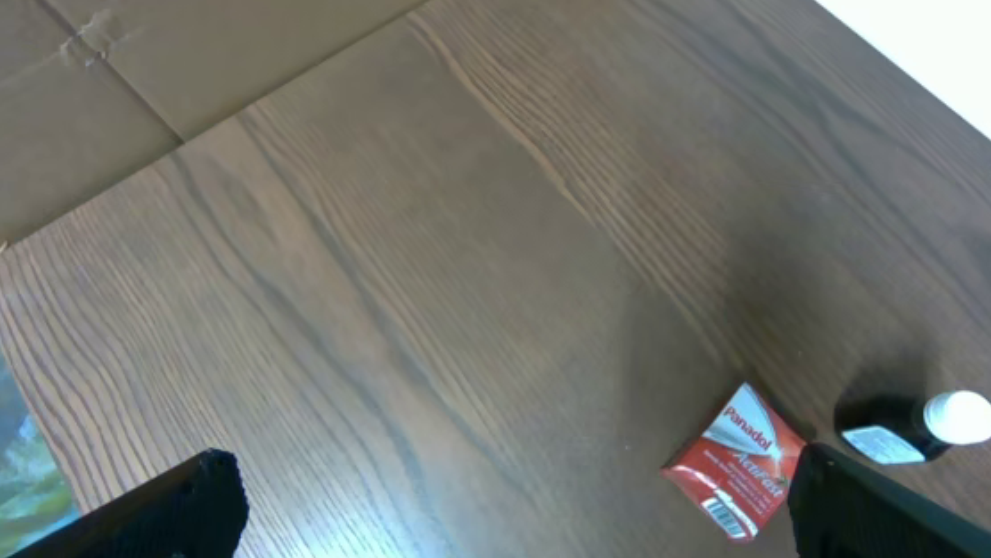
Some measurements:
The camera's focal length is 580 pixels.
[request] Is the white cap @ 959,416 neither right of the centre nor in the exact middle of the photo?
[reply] No.
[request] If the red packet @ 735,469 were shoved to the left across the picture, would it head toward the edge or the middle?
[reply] The middle.
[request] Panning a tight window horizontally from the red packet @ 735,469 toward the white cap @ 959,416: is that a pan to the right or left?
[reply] Right.
